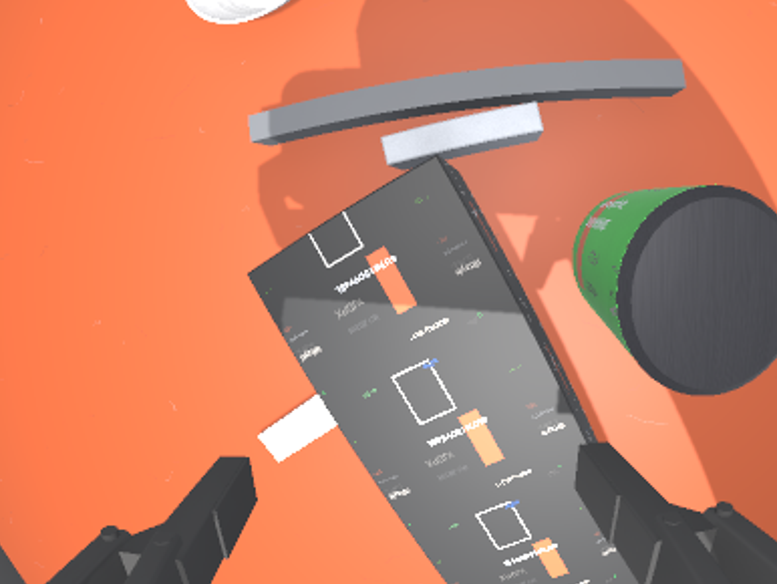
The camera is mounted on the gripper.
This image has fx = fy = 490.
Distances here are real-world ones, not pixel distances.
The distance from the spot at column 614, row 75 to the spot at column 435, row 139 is 9.5 cm.
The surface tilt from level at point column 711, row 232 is 0°.
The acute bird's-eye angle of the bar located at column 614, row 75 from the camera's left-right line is 8°.
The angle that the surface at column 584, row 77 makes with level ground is 1°.
